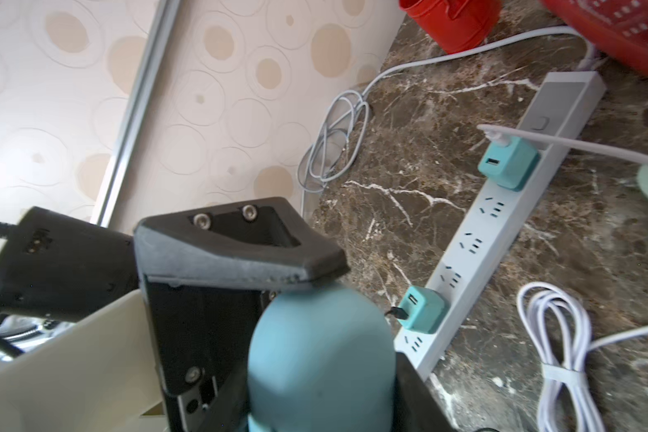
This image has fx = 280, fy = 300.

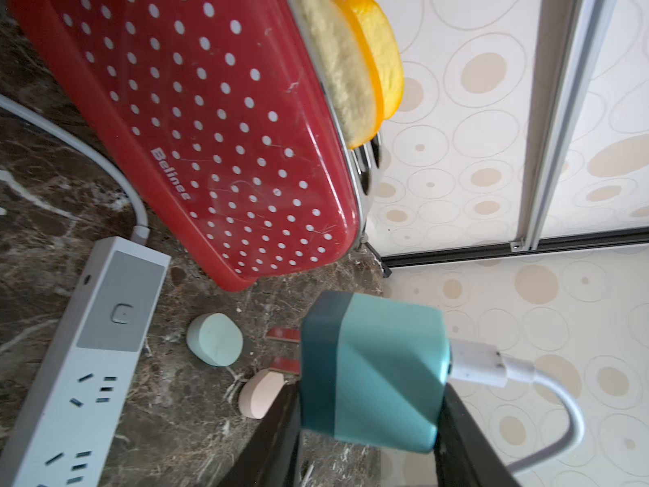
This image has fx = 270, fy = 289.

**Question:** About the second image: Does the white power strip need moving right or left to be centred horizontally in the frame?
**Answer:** Right

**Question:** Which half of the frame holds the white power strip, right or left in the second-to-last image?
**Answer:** Right

